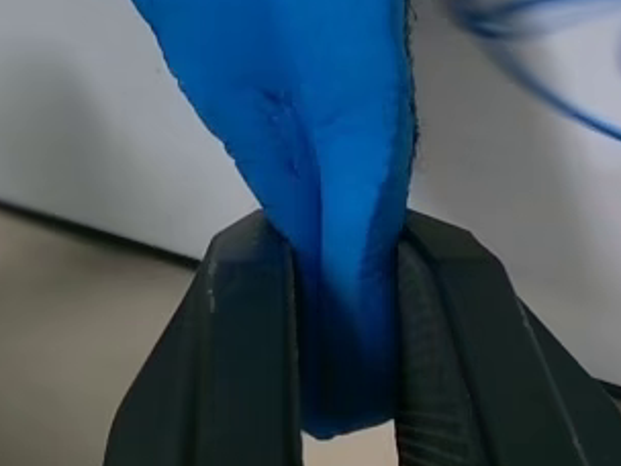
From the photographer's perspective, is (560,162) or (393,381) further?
(560,162)

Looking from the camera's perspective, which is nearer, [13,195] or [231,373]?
[231,373]

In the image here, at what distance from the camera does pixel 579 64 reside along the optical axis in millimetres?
114

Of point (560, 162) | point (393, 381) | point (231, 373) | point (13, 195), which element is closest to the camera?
point (231, 373)

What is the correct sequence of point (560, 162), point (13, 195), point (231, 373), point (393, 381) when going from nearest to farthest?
point (231, 373)
point (393, 381)
point (560, 162)
point (13, 195)

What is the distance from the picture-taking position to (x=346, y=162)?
0.088 m

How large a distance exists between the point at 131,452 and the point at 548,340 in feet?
0.121

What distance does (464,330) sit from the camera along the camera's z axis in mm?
72

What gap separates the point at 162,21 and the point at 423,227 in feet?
0.129

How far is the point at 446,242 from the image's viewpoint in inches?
3.30

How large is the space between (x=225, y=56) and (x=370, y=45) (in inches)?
0.66

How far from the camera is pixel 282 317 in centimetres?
7.2

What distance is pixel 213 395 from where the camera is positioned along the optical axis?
0.216ft

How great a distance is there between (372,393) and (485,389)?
21 millimetres

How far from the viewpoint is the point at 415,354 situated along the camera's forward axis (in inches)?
3.14

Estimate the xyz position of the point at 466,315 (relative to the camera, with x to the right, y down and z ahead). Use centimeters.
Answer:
(1.4, 0.7, 7.3)

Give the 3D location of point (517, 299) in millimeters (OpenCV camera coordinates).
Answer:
(18, 6, 75)

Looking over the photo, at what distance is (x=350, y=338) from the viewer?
0.087 m

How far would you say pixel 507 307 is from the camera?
0.244ft

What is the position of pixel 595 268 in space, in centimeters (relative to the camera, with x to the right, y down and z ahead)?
(5.0, 0.6, 14.8)

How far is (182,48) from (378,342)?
41mm

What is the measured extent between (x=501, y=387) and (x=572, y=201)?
7.5 cm

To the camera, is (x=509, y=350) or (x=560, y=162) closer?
(x=509, y=350)
